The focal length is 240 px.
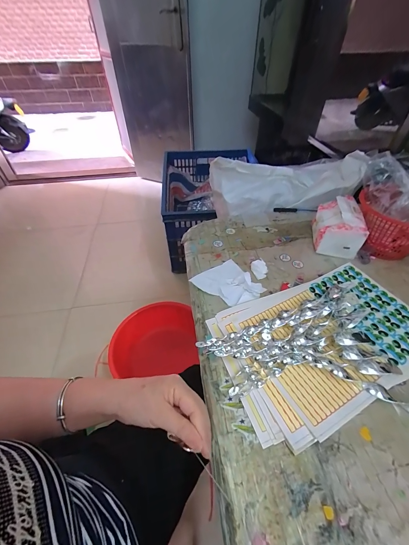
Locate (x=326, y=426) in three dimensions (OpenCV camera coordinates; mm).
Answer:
(170, 215, 333)

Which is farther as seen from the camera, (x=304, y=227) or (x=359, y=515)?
(x=304, y=227)

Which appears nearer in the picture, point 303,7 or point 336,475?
point 336,475

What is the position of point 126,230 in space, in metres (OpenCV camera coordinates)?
(-0.629, -0.340, 1.910)

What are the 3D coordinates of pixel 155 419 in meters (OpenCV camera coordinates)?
(-0.056, 0.168, 0.273)

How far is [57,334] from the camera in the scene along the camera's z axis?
1.352 metres

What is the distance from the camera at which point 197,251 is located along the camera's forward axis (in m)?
0.623

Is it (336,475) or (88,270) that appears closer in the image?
(336,475)

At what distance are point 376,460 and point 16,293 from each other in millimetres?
1785

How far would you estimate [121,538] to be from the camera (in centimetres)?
27.3

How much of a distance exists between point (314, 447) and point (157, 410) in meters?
0.231

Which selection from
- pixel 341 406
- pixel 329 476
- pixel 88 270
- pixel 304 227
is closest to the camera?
pixel 329 476

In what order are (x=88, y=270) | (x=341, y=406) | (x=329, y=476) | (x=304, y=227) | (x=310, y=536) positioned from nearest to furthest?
(x=310, y=536), (x=329, y=476), (x=341, y=406), (x=304, y=227), (x=88, y=270)

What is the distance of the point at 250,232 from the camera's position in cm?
68.5

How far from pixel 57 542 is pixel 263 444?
0.818 feet

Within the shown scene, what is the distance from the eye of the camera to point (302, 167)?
0.902 metres

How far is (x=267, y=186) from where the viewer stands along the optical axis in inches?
29.63

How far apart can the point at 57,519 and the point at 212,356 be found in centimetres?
26.7

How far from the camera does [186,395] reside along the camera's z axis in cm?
28.6

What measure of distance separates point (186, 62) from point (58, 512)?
276.3 cm

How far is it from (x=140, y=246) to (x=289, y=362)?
175.1 cm

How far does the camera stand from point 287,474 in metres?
0.312

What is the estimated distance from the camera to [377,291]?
50.7 centimetres
